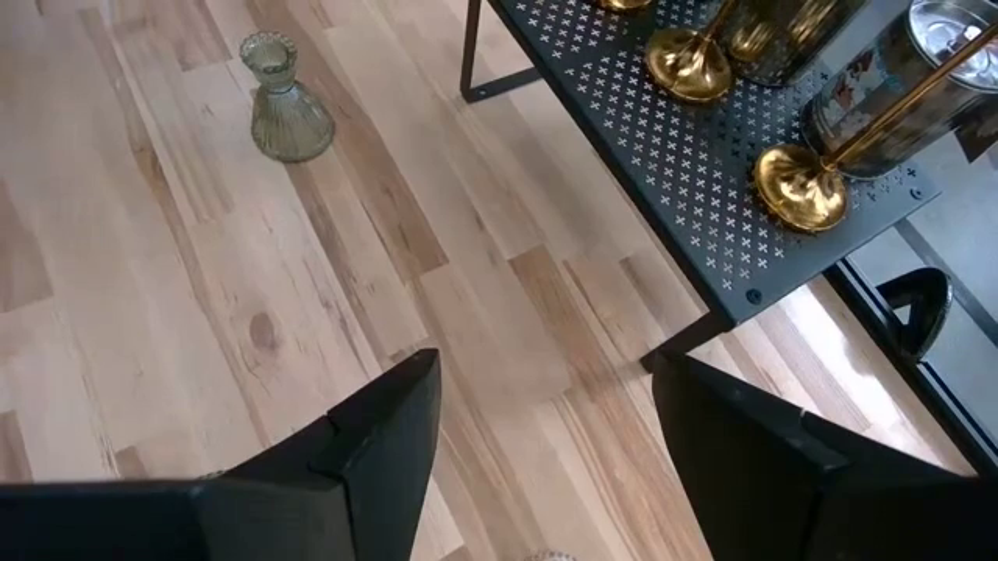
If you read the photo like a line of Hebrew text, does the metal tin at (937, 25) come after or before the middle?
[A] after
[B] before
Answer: [B] before
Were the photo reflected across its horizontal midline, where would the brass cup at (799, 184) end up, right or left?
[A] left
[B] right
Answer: [B] right
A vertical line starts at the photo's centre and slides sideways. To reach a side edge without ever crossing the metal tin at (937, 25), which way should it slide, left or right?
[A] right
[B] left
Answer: [B] left
